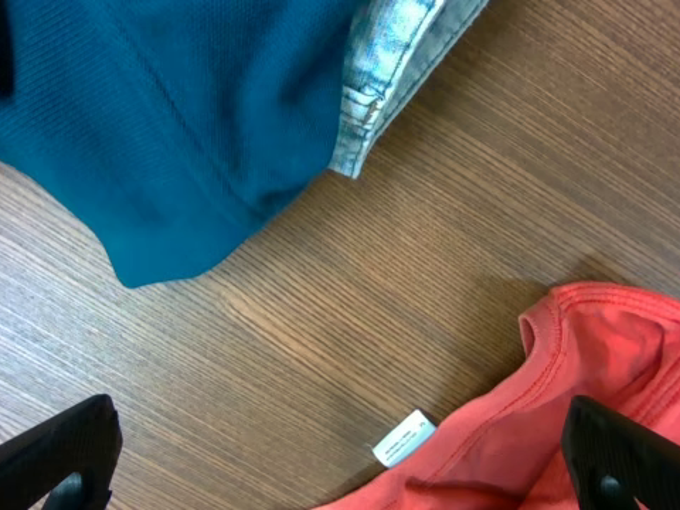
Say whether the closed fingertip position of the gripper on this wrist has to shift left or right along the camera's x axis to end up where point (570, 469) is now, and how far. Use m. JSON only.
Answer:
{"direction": "right", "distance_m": 0.047}

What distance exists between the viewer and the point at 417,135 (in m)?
0.212

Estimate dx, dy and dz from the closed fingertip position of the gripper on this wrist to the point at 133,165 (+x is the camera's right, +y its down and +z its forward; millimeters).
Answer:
(-63, -61, 46)

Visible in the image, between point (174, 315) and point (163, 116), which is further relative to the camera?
point (174, 315)

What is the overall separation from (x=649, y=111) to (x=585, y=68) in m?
0.036

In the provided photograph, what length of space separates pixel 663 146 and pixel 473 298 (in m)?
0.112

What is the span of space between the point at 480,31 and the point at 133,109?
0.154 m

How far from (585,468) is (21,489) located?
9.6 cm

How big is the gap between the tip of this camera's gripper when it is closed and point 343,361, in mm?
137

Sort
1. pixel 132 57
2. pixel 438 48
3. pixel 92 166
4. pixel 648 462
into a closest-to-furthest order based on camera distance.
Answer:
pixel 648 462 < pixel 132 57 < pixel 92 166 < pixel 438 48

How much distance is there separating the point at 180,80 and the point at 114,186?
0.046 m

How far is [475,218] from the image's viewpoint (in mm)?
218

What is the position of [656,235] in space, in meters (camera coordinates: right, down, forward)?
(0.152, -0.009, 0.218)

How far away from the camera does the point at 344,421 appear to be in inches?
9.29

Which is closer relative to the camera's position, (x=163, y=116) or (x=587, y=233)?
(x=163, y=116)

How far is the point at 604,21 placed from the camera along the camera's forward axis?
7.97 inches

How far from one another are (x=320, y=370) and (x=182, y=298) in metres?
0.077

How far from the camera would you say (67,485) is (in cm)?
8.2

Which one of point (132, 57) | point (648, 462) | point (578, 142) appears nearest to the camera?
point (648, 462)

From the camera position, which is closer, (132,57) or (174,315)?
(132,57)

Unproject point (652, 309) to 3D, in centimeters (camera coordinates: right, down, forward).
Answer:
(14.4, 2.5, 20.9)

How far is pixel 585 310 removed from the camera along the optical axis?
216 mm

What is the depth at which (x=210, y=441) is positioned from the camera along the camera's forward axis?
0.785ft

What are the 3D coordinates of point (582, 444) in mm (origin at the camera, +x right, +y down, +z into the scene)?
(47, 36, 87)

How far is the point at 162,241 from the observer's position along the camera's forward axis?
170mm

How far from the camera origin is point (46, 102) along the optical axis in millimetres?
128

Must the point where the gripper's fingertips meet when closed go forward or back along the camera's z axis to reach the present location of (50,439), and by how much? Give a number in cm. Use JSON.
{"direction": "back", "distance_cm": 2.1}
